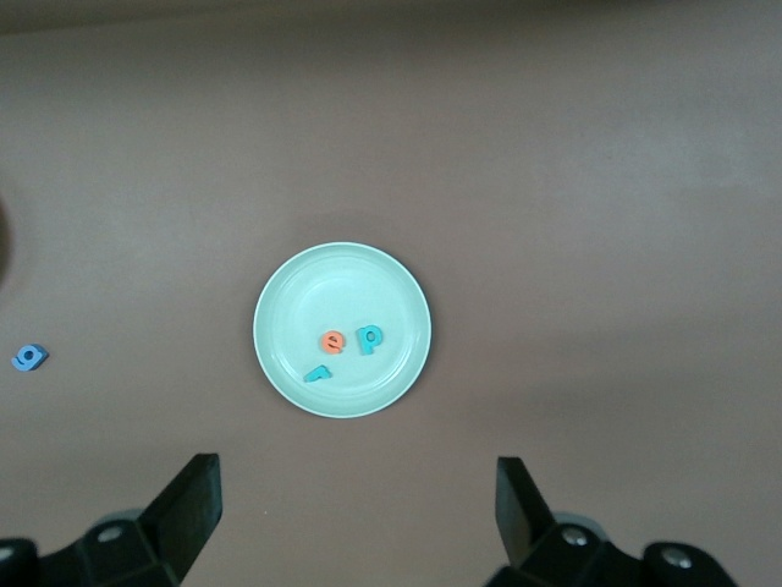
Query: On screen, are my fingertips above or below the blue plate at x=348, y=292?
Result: Below.
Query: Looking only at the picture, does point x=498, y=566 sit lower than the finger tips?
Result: Yes.
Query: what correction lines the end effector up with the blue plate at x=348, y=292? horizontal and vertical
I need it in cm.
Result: 3.8 centimeters to the left / 1.8 centimeters up.
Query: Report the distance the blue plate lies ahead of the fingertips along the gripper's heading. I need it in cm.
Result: 38.9 centimeters.
